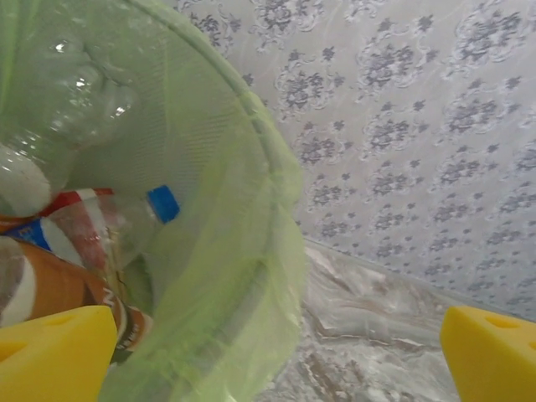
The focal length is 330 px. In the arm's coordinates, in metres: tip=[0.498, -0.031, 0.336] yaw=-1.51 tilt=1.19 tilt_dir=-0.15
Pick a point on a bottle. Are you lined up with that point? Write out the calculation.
Bottle: at (101, 232)
Going straight down, the gripper lands at: (234, 352)
Offset right in the image ≈ -0.068 m
Offset up in the image ≈ 0.110 m
Image right, in the arm's axes = (cos(yaw), sin(yaw)) = (cos(-1.51), sin(-1.51)) = (0.061, -0.998)
Image up, in the arm's axes = (-sin(yaw), cos(yaw)) = (0.998, 0.061)
Move = offset right × image right + offset up × image up = -0.068 × (0.061, -0.998) + 0.110 × (0.998, 0.061) = (0.106, 0.075) m
Goal = tip + move = (0.498, -0.031) + (0.106, 0.075) = (0.604, 0.044) m
Distance to move = √(0.106² + 0.075²) = 0.130 m
Lined up (within 0.02 m)? 0.130 ≥ 0.02, so no
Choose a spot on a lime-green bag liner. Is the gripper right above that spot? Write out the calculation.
Lime-green bag liner: at (203, 116)
Going straight down, the gripper lands at: (234, 352)
Offset right in the image ≈ -0.024 m
Offset up in the image ≈ 0.158 m
Image right, in the arm's axes = (cos(yaw), sin(yaw)) = (cos(-1.51), sin(-1.51)) = (0.061, -0.998)
Image up, in the arm's axes = (-sin(yaw), cos(yaw)) = (0.998, 0.061)
Move = offset right × image right + offset up × image up = -0.024 × (0.061, -0.998) + 0.158 × (0.998, 0.061) = (0.156, 0.034) m
Goal = tip + move = (0.498, -0.031) + (0.156, 0.034) = (0.654, 0.003) m
Distance to move = √(0.156² + 0.034²) = 0.160 m
Lined up (within 0.02 m)? 0.160 ≥ 0.02, so no
